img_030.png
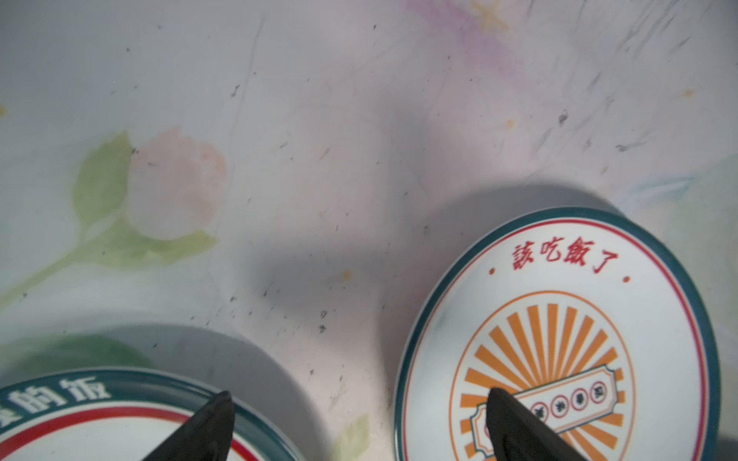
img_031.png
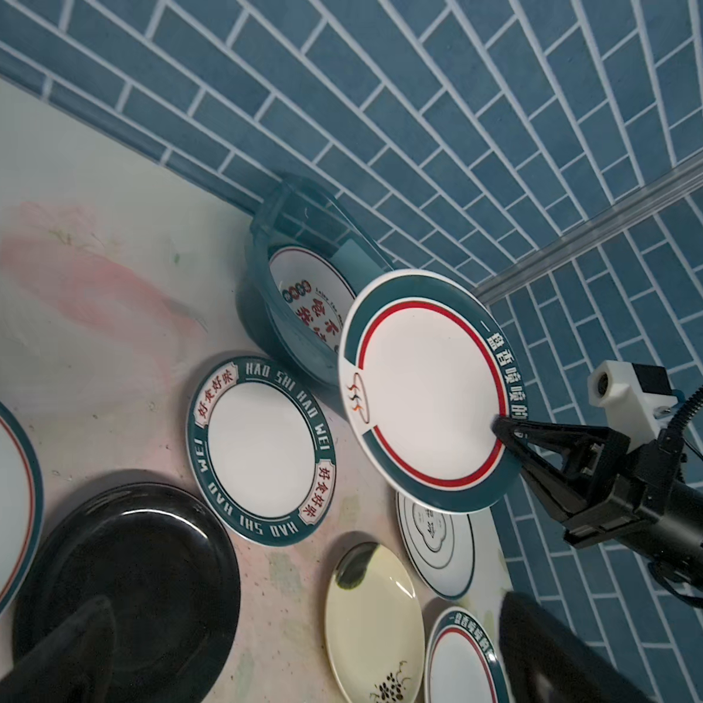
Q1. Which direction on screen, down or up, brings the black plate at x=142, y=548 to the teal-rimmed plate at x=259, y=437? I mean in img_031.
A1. Up.

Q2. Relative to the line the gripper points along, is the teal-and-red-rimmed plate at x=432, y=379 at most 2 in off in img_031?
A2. Nope.

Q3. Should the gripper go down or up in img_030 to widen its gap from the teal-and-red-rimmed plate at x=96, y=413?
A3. Up.

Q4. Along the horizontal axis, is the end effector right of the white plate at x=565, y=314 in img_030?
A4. Nope.

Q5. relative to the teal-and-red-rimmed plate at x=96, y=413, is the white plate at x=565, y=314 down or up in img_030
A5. Up.

